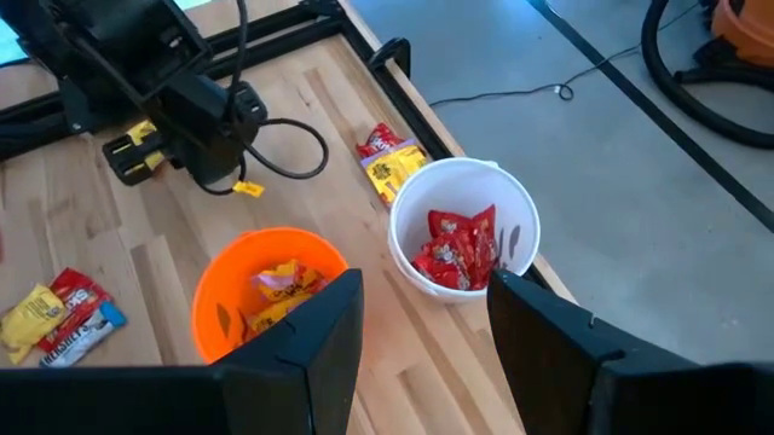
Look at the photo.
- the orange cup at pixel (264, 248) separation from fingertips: 319 mm
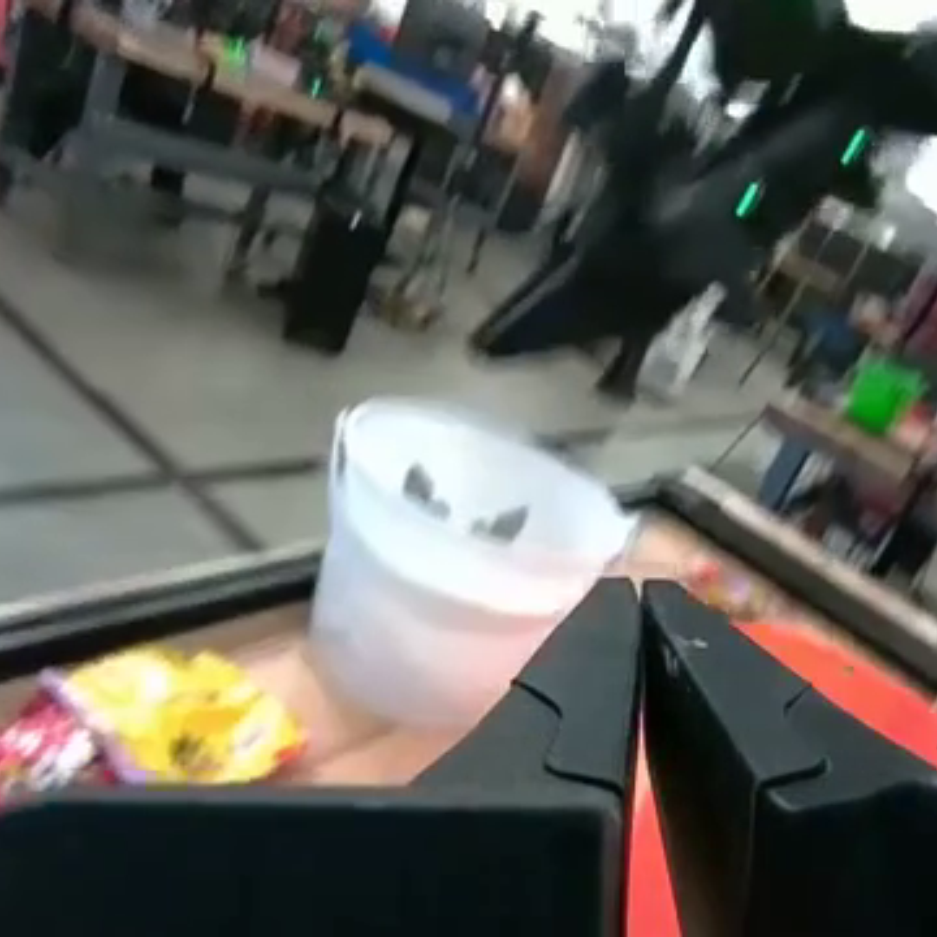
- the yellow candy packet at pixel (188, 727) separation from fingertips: 284 mm
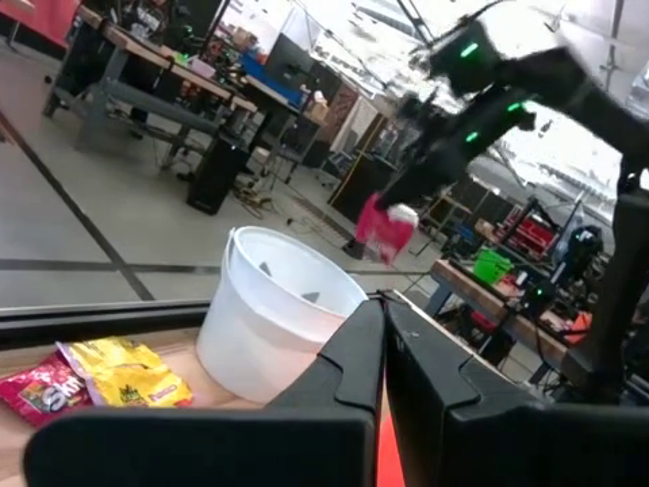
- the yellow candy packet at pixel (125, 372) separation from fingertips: 281 mm
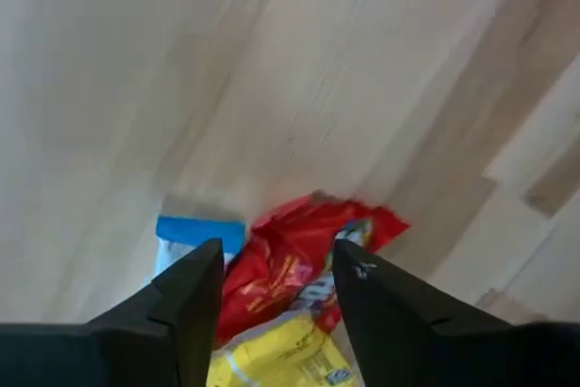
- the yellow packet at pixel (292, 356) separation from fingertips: 73 mm
